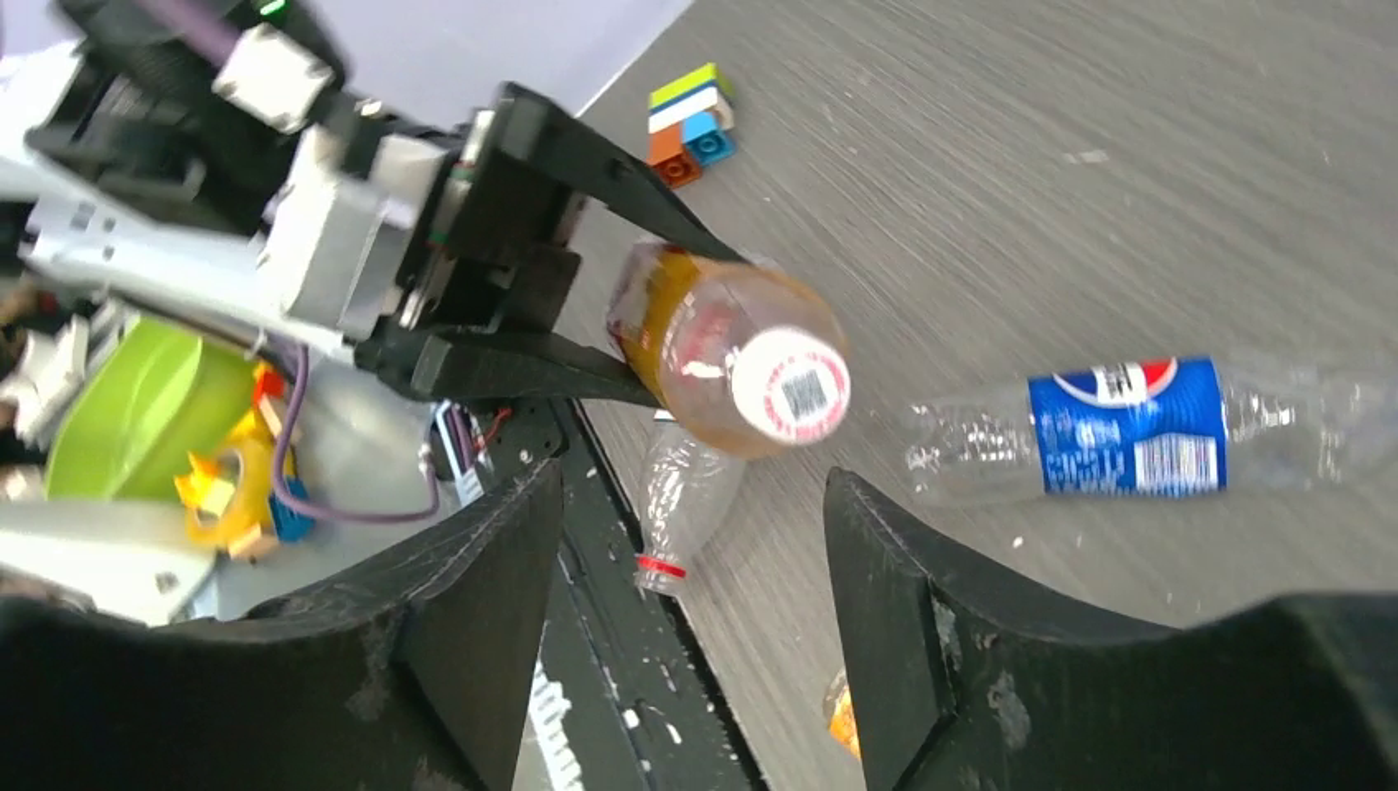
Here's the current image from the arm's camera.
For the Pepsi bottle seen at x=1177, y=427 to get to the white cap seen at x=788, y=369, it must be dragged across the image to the left.
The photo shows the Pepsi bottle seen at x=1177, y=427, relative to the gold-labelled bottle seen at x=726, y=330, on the right.
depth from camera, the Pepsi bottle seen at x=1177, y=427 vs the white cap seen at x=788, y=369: farther
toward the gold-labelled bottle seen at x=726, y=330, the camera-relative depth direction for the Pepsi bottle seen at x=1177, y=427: closer
